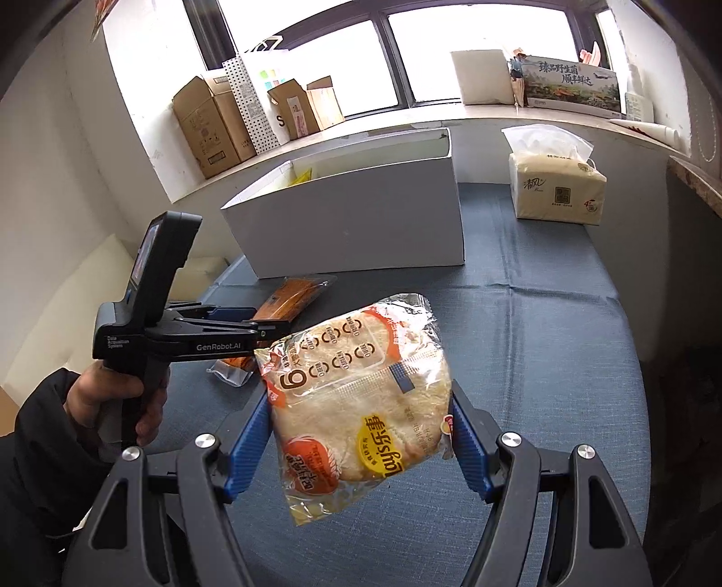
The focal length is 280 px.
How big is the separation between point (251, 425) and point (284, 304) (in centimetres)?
20.9

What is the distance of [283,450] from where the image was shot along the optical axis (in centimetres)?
9.4

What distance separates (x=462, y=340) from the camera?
8.46 inches

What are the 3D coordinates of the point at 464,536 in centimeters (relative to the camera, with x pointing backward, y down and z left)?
(-11.1, 12.9, -6.2)

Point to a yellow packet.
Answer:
(301, 177)

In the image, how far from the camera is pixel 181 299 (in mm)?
1044

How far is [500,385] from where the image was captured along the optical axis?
174mm

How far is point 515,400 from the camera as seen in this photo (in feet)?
0.533

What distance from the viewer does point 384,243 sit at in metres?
0.290

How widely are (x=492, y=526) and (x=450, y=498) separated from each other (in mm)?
114

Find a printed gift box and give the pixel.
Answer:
[571,88]

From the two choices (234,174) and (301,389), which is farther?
(234,174)

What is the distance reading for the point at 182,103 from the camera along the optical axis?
0.631 meters

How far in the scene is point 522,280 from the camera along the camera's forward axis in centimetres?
23.9

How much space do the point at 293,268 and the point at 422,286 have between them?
6.79 inches

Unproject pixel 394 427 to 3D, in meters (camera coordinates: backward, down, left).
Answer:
(-0.094, 0.042, -0.014)

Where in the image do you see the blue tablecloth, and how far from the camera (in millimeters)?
[542,316], 202 millimeters

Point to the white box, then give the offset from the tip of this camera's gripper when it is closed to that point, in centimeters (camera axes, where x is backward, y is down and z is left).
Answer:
[352,221], offset (-15.1, -13.2, 0.5)

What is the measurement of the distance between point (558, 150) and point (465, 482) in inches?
15.29

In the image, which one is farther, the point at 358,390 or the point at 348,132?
the point at 348,132

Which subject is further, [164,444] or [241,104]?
[241,104]

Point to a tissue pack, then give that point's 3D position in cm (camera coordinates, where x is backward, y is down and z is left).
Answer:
(557, 190), at (-25.9, -15.6, -25.8)
